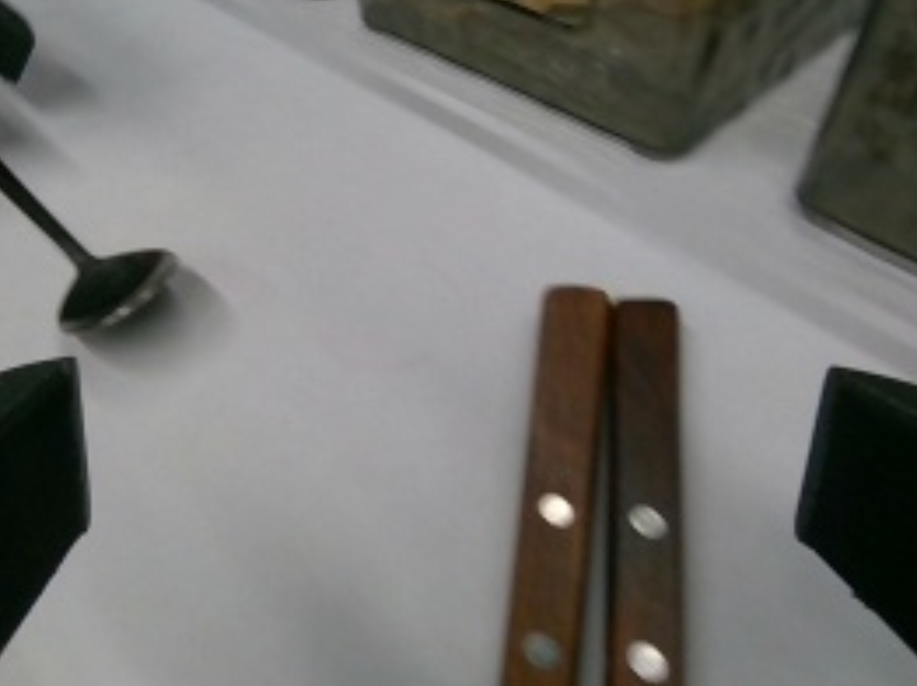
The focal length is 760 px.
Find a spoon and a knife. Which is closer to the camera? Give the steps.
Spoon: at (120, 281), depth ≈ 21.1 cm
Knife: at (551, 561), depth ≈ 14.3 cm
Comparison: 14.3 < 21.1
Answer: knife
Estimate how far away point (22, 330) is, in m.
0.218
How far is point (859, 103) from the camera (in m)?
0.178
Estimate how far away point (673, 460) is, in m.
0.152
